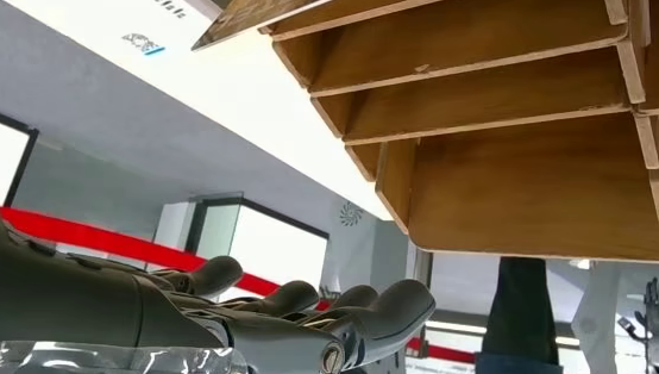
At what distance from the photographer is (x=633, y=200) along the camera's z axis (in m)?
0.181

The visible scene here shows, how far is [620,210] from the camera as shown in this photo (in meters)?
0.182

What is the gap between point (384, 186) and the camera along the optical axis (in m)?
0.216

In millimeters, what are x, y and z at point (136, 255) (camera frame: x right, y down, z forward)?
(-433, 152, 1128)

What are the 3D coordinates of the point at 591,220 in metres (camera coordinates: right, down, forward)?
(0.092, 0.012, 0.186)

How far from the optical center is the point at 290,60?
0.180 metres

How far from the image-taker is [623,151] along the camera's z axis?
18.8 centimetres

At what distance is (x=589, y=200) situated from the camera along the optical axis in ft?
0.620

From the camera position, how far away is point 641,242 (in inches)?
6.88

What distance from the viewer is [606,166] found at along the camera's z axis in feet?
0.623

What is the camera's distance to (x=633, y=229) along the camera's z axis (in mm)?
178

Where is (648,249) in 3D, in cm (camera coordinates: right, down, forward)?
(10.4, 2.0, 17.3)
